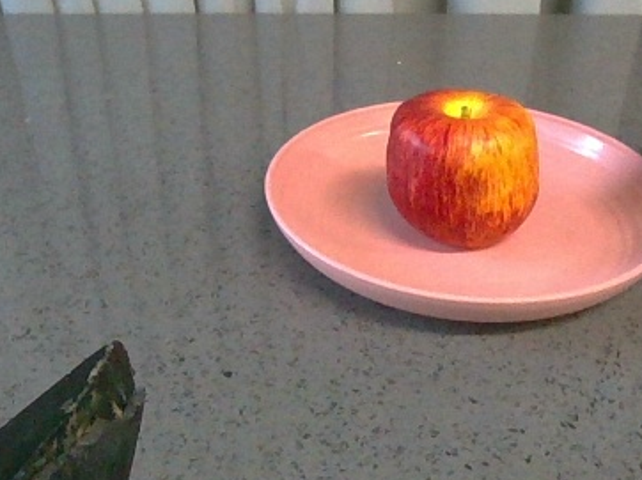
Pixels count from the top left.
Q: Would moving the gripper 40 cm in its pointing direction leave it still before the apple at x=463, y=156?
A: No
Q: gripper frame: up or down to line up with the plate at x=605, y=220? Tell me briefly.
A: It's down.
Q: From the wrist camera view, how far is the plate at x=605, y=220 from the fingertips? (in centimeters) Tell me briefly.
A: Distance is 27.9 cm.
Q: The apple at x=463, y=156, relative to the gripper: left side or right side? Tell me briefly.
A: The apple at x=463, y=156? right.
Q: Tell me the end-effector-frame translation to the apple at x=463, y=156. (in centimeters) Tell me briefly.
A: It's 3.7 cm right, 6.3 cm down and 19.1 cm forward.
